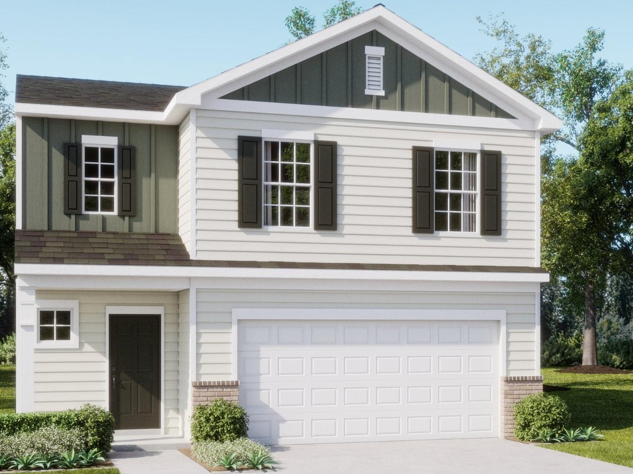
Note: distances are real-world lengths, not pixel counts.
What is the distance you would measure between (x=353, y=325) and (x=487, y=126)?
482 centimetres

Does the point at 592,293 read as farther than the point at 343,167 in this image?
Yes

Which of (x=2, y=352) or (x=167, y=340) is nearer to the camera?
(x=167, y=340)

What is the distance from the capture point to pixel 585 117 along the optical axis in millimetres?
35610

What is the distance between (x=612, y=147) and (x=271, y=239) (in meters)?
16.7

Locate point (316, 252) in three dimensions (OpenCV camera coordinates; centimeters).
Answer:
(-1, 29, 1687)

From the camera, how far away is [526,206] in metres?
18.3

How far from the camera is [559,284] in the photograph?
4190cm

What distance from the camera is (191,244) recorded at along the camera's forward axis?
16207 millimetres

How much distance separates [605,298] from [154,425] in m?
35.4

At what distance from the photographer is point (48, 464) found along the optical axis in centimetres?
1323

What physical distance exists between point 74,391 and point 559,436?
29.6 ft

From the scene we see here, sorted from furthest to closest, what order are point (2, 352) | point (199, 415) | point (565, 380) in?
point (2, 352), point (565, 380), point (199, 415)

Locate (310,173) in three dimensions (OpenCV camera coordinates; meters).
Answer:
(-0.11, -1.20, 16.97)

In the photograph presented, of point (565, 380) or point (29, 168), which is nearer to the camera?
point (29, 168)

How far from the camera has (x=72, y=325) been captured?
16603mm

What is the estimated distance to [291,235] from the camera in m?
16.8

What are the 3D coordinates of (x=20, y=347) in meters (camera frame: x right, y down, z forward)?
(-5.28, 1.98, 15.91)

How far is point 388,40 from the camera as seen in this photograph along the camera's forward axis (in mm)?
17540

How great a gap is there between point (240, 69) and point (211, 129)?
123cm

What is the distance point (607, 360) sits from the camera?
36.5m

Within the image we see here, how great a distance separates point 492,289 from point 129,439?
7.51m

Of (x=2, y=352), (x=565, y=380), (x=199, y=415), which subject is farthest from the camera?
(x=2, y=352)
